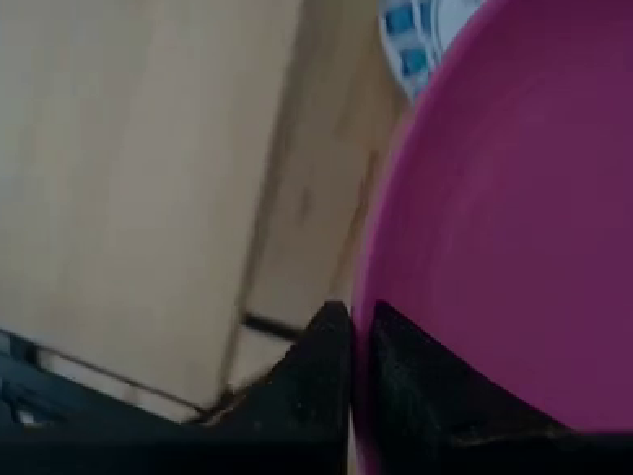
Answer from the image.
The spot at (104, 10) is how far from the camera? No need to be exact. 35 cm
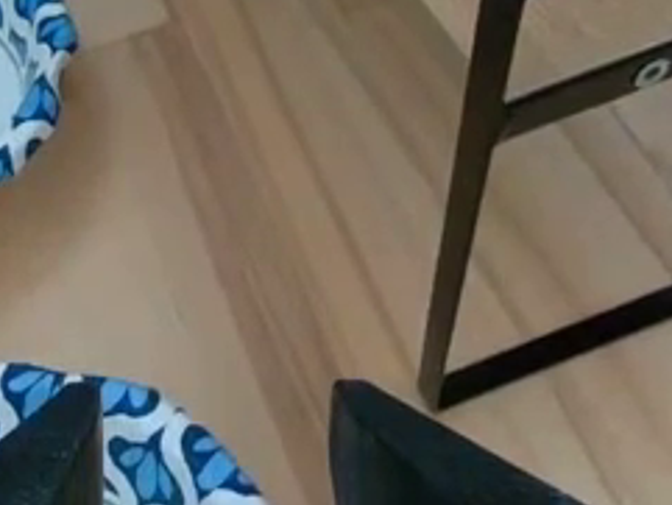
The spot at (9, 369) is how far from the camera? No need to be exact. 27 cm
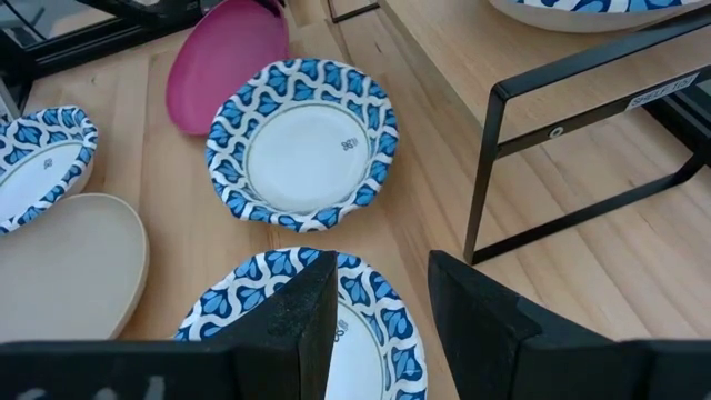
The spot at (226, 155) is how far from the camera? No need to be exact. 36 cm
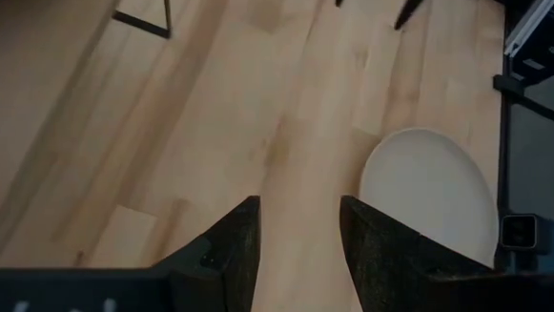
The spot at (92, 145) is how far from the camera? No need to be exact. 32 cm
